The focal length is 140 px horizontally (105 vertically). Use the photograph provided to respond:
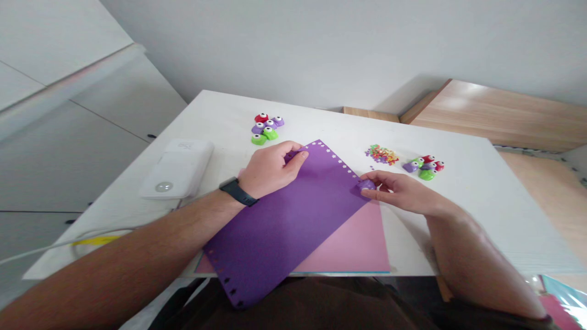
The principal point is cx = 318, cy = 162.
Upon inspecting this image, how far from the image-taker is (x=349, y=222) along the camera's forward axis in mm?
276

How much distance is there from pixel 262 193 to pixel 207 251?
147mm

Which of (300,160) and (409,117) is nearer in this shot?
(300,160)

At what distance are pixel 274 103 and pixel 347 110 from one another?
633 millimetres

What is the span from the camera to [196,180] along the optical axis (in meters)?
0.249

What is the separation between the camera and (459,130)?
937mm

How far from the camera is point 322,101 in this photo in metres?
0.909

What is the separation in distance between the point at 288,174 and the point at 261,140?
6.09 inches

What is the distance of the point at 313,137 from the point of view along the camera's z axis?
1.256ft

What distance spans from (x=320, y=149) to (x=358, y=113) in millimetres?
817

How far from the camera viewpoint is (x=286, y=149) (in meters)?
0.229

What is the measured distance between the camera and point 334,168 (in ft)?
0.926

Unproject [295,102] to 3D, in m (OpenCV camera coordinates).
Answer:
(-0.144, -0.501, 0.904)

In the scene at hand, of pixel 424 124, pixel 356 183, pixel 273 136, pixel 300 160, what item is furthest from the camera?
pixel 424 124

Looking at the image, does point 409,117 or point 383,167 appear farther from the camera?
point 409,117

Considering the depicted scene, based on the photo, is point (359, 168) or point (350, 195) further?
point (359, 168)

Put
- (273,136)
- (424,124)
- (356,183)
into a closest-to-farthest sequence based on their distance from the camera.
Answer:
(356,183), (273,136), (424,124)

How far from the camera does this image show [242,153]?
1.017 feet

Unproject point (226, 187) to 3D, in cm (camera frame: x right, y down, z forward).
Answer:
(-12.1, 4.2, 18.9)

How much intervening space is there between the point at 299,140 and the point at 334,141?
94mm

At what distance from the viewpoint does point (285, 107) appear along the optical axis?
16.92 inches

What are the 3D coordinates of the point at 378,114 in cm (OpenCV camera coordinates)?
(39.9, -42.2, 94.8)

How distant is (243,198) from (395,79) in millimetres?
1197
